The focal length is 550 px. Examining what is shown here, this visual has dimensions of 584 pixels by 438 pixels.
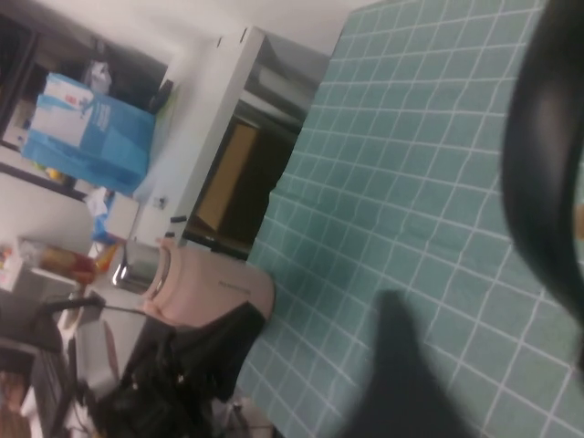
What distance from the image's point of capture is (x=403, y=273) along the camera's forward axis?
625 mm

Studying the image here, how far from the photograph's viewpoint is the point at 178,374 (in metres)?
0.449

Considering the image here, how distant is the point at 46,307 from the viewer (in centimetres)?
136.7

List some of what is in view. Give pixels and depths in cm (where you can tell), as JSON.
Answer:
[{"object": "headband", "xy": [545, 182]}, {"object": "blue bag", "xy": [87, 137], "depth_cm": 152.5}, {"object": "white cabinet", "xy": [228, 137]}]

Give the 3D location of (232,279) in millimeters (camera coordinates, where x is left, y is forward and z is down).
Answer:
(76, 795, 79)

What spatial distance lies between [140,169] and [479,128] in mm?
1162

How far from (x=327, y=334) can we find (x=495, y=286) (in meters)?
0.245

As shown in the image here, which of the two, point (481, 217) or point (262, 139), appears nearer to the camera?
point (481, 217)

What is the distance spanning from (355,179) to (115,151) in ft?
3.231

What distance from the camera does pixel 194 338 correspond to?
0.467m

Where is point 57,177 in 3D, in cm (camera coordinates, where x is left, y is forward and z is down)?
(86.2, 210.4, -18.1)

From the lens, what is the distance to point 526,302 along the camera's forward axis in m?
0.482

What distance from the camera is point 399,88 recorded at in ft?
2.554

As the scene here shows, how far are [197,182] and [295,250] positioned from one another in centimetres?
50.9

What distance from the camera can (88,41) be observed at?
7.203 ft

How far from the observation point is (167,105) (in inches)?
67.15

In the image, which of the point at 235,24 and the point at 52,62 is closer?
the point at 235,24
